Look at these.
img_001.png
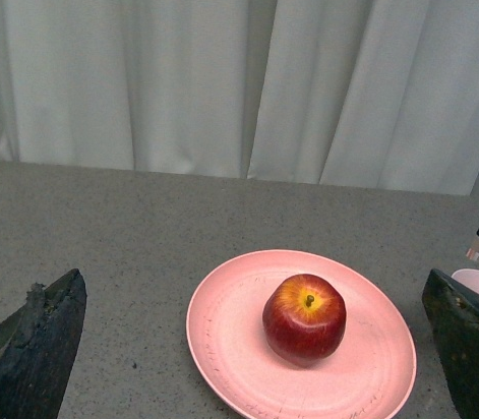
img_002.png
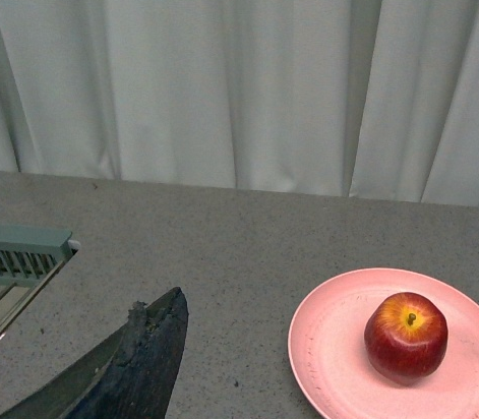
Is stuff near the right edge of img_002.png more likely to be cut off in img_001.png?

no

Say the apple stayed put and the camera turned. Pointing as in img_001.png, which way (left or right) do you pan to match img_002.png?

left

